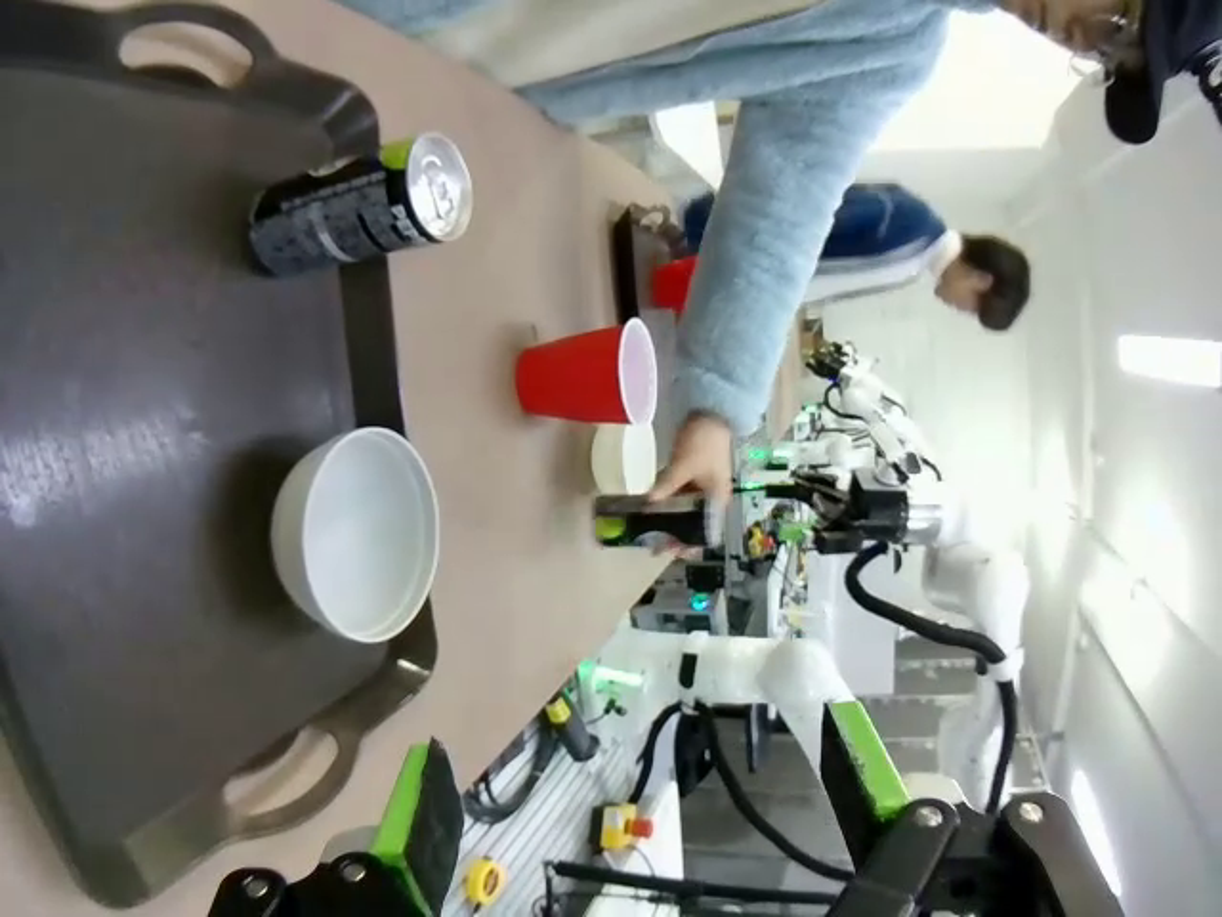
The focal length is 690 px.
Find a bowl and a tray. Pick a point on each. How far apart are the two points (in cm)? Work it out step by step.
Bowl: at (354, 516), depth ≈ 37.8 cm
Tray: at (172, 377), depth ≈ 29.2 cm
Offset across the image ≈ 9.9 cm
Depth offset = 37.8 - 29.2 = 8.6 cm
Distance = √(offset across the image² + depth offset²) = √(9.9² + 8.6²) = 13.1 cm
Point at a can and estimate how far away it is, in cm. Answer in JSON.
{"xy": [358, 209], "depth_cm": 30.1}
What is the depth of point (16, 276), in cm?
20.2
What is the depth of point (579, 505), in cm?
73.7
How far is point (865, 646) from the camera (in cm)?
256.6
